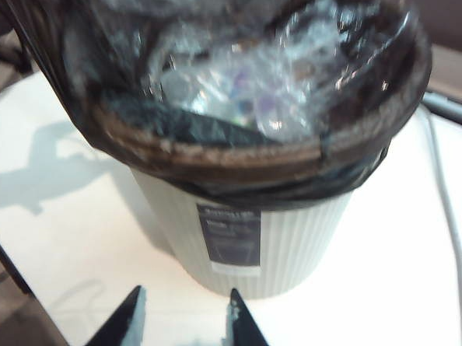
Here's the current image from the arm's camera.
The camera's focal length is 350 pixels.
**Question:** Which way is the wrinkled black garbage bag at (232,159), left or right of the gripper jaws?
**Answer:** right

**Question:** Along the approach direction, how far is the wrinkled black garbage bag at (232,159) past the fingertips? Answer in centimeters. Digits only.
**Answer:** 8.3

